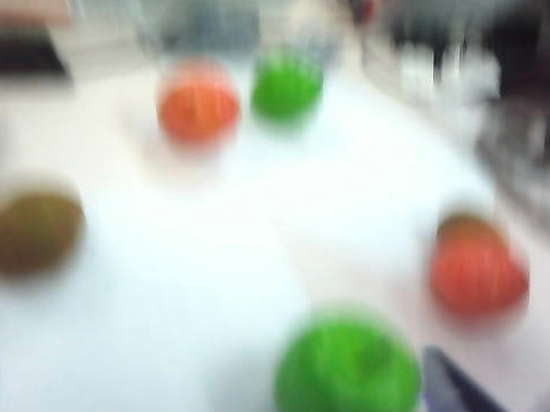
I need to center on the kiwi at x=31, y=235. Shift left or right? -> left
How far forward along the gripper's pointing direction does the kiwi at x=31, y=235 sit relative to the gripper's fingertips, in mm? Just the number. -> 178
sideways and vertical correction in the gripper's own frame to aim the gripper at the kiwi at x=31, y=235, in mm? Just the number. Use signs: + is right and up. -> -122, -116
